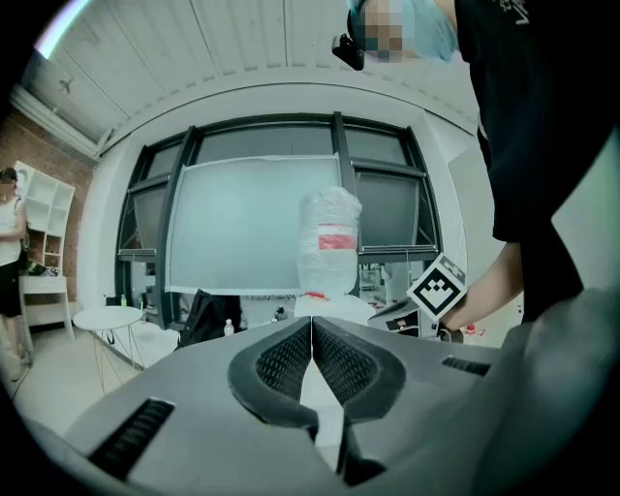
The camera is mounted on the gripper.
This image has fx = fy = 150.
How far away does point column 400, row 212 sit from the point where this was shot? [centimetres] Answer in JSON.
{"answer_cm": 134.7}

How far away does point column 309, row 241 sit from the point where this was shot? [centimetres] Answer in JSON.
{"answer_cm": 58.7}

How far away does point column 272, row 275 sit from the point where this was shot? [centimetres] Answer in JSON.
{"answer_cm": 120.4}

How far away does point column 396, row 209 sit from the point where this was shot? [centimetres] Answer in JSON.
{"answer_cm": 134.6}

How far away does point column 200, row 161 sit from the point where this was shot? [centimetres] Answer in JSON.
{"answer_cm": 134.6}

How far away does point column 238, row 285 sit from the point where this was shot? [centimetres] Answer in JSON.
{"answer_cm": 117.2}

